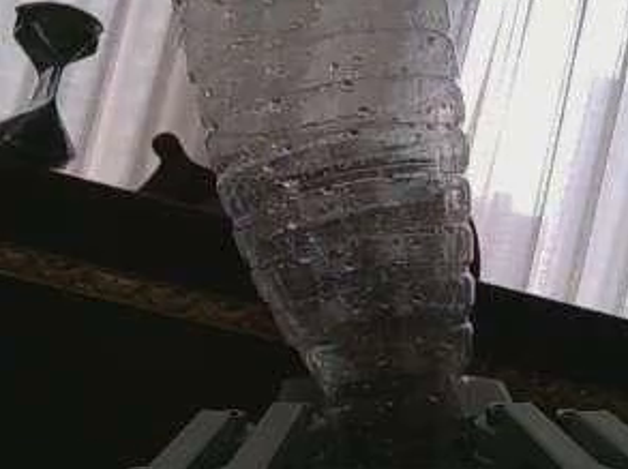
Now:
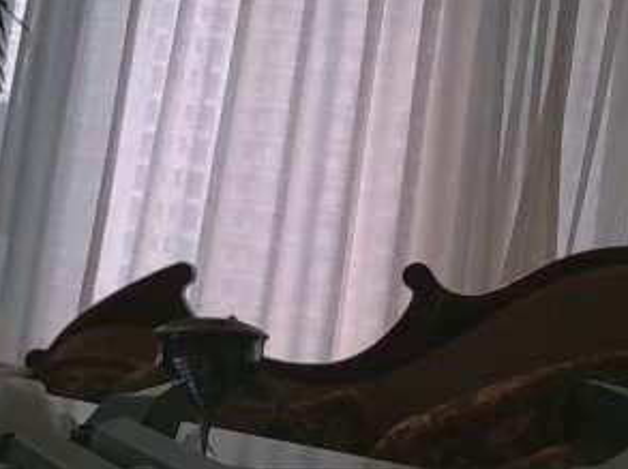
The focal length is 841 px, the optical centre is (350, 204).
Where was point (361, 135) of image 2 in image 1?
[121, 13]
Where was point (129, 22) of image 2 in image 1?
out of view
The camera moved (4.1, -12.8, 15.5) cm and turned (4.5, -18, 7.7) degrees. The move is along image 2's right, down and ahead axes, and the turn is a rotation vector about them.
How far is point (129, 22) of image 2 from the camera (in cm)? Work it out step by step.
Match in image 1: out of view, so can't triangulate
Depth by eye ≈ 266.0 cm
